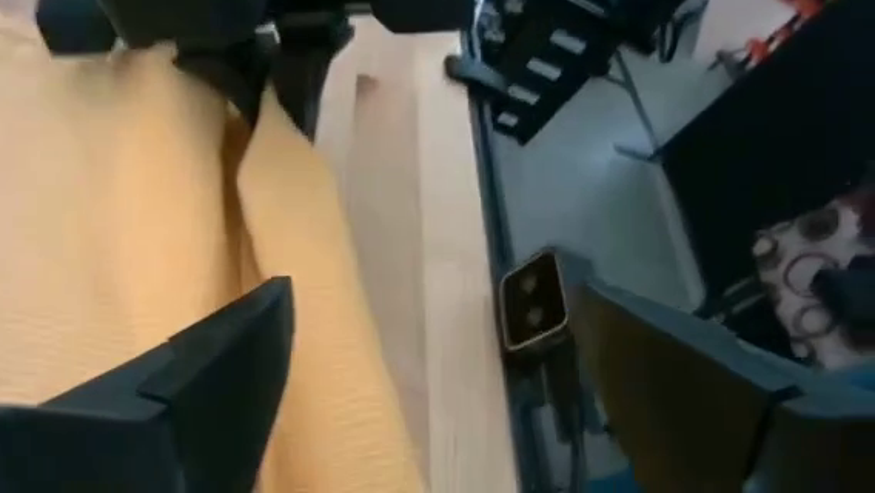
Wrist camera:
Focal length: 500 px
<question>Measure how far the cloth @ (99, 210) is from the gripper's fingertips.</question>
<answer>16.9 cm</answer>
